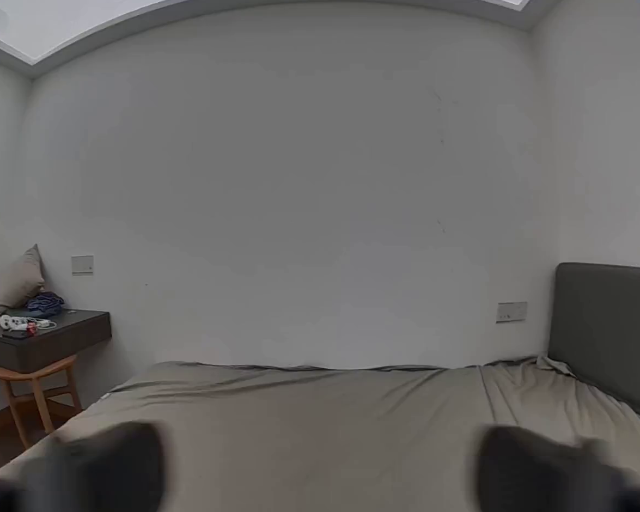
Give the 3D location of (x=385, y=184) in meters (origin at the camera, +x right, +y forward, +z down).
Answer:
(0.280, 1.301, -0.309)

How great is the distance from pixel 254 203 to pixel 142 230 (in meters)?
0.57

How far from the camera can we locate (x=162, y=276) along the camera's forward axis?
1.33 meters

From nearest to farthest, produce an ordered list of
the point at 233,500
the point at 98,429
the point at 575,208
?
the point at 233,500, the point at 98,429, the point at 575,208

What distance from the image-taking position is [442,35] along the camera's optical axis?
49.98 inches

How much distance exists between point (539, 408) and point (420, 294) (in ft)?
2.26

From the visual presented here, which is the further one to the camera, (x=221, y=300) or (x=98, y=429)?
(x=221, y=300)

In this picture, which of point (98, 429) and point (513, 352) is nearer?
point (98, 429)

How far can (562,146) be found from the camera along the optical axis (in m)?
1.21

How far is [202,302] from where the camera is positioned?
133.0 cm

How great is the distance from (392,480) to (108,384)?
5.137 ft

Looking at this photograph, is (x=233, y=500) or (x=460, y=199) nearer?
(x=233, y=500)

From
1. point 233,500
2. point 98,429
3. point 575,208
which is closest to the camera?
point 233,500

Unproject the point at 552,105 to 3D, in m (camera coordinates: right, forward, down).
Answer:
(1.224, 1.229, -0.833)

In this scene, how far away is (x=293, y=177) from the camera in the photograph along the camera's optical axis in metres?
1.31

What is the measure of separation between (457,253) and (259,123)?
1.05m

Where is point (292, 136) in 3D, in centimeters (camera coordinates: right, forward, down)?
(-12.0, 130.4, -52.8)

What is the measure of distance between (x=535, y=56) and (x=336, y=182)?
1.43 meters

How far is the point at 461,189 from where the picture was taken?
1291 mm

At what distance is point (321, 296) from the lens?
131.7 centimetres

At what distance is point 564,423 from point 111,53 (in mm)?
2727

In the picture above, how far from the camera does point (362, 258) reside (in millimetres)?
1309

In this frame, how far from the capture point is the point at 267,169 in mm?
1310
